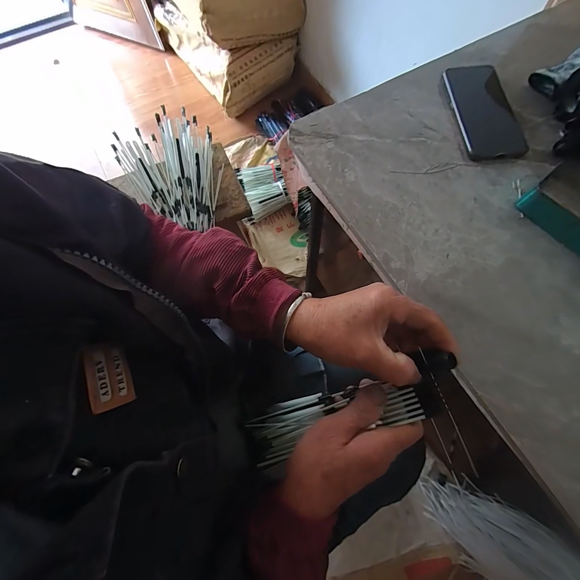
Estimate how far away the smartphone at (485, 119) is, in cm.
40.9
